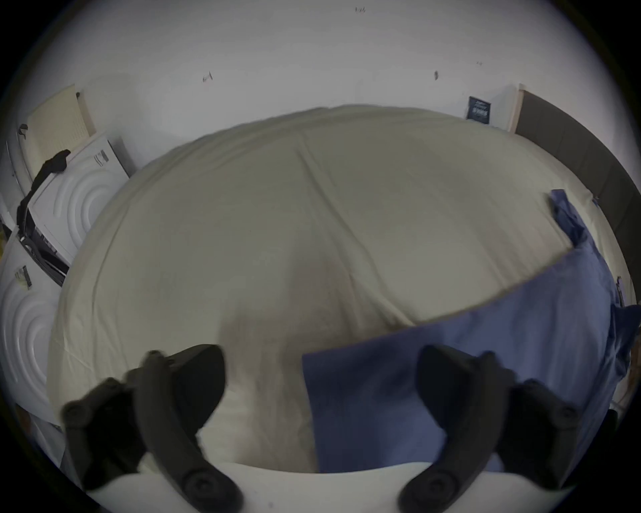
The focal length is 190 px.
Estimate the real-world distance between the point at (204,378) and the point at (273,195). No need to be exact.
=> 8 inches
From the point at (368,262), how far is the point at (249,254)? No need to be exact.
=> 4 inches
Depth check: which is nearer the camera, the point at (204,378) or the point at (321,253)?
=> the point at (204,378)
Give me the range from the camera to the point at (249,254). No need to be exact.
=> 7 inches
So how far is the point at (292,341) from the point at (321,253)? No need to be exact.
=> 3 inches
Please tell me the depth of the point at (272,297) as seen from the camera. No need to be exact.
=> 6 inches
